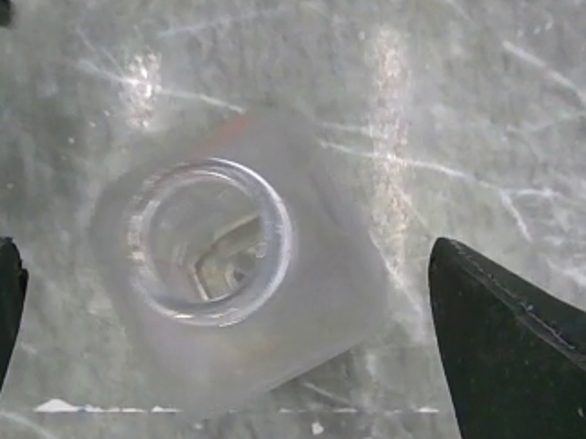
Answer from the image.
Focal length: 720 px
[request] From the camera's point of view, how much farther is the point at (95, 109) than the point at (274, 254)?
[reply] 23.9 cm
[request] I'd like to know the distance between the point at (517, 396) and the point at (274, 254).
[reply] 7.6 cm
[request] Depth estimate for the point at (343, 254), please.
[reply] 38.4 cm
[request] How far is the point at (517, 396) from me, looking through this camera?
[reply] 10.4 cm
[request] If you measured straight from the point at (496, 314) to the point at (343, 254) with a ruler, what would you get?
[reply] 27.2 cm
[request] Now find how far the point at (95, 109) is from the point at (220, 126).
[reply] 7.5 cm
[request] What's the distance from my viewpoint to the point at (220, 126)?
[reply] 40.0 cm
[request] How far does the point at (394, 233) lie from the point of view of this shot?
[reply] 38.5 cm
